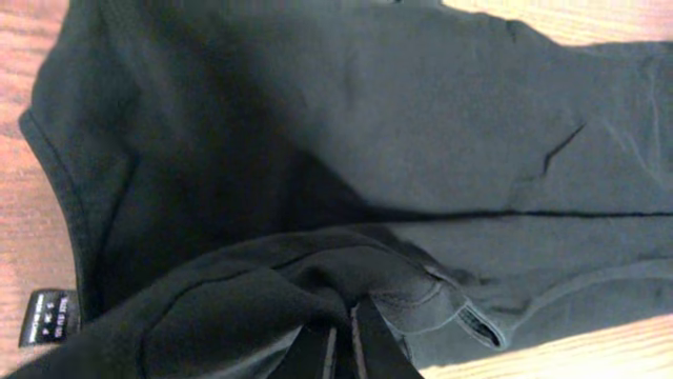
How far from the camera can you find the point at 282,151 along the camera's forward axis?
16.9cm

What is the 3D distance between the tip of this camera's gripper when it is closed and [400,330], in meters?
0.08

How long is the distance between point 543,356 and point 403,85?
190mm

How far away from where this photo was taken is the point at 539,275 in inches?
8.25

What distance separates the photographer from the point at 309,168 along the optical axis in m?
0.17

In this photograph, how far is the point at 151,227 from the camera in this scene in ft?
0.48

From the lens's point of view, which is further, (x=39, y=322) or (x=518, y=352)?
(x=518, y=352)

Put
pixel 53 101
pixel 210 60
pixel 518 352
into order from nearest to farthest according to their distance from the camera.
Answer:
pixel 53 101
pixel 210 60
pixel 518 352

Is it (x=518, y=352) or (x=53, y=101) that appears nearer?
(x=53, y=101)

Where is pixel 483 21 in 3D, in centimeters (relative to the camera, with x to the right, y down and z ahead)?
(9.6, -11.3, 22.7)

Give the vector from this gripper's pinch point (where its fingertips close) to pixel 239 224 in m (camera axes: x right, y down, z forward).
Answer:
(-0.046, -0.018, 0.065)

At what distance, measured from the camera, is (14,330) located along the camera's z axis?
133 mm

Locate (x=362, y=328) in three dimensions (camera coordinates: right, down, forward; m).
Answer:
(0.005, 0.029, 0.071)

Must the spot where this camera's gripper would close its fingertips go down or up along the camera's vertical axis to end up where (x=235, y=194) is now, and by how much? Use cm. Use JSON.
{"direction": "up", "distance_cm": 3.2}

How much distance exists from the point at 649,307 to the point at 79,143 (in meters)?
0.36

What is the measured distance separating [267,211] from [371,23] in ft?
0.40

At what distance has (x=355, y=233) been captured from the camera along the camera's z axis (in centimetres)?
17.5

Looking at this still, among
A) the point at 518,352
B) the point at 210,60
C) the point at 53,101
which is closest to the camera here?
the point at 53,101

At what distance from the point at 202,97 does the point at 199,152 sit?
0.03 meters

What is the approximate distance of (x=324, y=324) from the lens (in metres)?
0.07

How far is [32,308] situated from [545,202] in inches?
11.03

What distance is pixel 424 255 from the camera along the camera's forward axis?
18.9cm

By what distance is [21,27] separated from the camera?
0.15 metres

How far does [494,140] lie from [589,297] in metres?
0.12

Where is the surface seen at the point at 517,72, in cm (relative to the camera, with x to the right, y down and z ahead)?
(12.0, -7.9, 22.8)

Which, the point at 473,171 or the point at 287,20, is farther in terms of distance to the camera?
the point at 473,171

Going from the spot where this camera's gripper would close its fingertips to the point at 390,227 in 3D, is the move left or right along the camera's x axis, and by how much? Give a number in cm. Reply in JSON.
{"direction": "right", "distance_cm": 2.9}
